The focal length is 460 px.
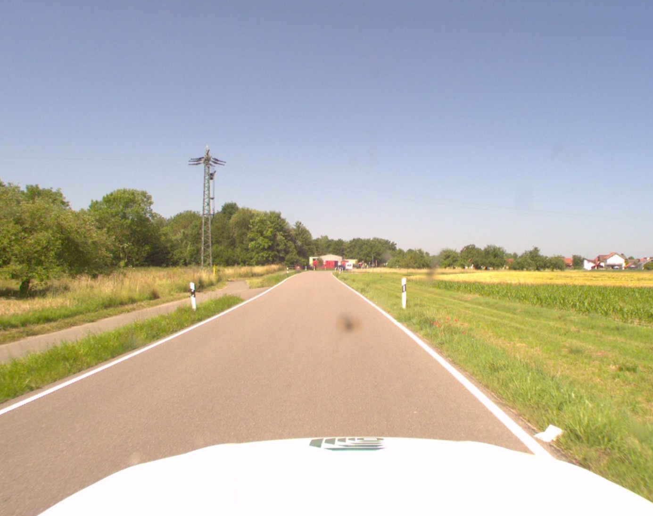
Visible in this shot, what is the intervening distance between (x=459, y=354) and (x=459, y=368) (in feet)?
1.64

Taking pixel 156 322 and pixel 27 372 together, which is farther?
pixel 156 322

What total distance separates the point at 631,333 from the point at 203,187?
42.4 metres

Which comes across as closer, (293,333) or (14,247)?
(293,333)

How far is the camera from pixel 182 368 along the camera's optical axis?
7173 mm

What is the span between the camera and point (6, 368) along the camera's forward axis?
23.4 feet

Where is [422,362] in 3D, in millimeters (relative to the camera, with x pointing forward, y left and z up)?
(7011, -1505, -1602)

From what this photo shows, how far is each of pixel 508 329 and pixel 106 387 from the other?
13.1 metres

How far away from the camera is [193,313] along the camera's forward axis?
43.9 feet

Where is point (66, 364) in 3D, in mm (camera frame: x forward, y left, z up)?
(7389, 4107, -1680)

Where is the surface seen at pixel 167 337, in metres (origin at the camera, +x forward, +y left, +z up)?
(10.43, 3.56, -1.78)

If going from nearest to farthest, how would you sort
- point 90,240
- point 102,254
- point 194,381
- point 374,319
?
point 194,381, point 374,319, point 90,240, point 102,254

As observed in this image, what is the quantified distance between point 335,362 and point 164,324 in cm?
620

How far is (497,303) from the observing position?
2577cm

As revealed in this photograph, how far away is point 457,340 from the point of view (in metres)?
8.19

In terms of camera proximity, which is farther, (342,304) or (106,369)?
(342,304)

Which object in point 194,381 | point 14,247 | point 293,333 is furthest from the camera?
point 14,247

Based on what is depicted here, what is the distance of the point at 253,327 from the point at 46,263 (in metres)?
15.8

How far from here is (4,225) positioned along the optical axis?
22.3 metres

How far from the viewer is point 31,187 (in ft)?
221

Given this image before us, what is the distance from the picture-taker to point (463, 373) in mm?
6249

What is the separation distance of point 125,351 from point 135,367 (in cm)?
159

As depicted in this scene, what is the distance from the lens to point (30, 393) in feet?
19.4
